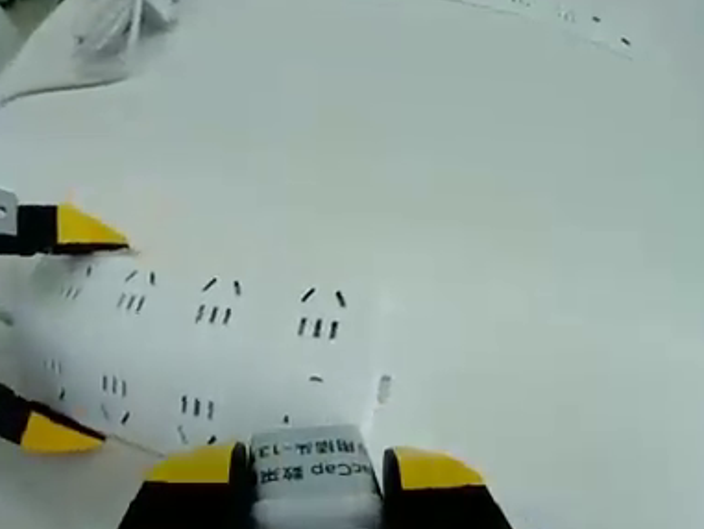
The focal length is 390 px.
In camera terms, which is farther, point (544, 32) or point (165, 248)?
point (544, 32)

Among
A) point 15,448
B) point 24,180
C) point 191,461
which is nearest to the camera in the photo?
point 191,461

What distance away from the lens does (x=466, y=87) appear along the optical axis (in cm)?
21.9

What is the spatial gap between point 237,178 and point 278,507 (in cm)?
17.2

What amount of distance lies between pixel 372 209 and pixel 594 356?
134 millimetres

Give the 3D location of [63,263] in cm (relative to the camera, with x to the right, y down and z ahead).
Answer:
(-16.1, -0.2, 17.7)

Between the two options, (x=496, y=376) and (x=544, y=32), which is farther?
(x=544, y=32)

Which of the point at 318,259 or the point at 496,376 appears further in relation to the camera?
the point at 318,259

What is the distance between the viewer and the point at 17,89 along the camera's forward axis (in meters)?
0.285

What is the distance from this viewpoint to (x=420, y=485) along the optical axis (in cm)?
8.1

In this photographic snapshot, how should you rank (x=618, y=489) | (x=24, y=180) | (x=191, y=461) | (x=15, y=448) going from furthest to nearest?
1. (x=24, y=180)
2. (x=15, y=448)
3. (x=618, y=489)
4. (x=191, y=461)

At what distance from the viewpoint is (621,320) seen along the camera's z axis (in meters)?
0.165

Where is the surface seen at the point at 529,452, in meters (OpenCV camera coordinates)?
(0.082, 0.083, 0.149)

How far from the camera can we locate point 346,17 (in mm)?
252

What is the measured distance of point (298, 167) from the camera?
206 millimetres

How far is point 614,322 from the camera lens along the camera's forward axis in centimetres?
16.5

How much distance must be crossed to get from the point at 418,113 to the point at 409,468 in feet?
0.616

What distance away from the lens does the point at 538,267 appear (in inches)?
7.01

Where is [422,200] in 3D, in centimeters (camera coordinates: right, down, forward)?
(3.6, -3.2, 19.4)

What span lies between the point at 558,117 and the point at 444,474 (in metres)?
0.218

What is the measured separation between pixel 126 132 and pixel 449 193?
217mm

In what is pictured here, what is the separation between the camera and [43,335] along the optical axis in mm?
160

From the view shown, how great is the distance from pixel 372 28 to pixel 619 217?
0.672 ft
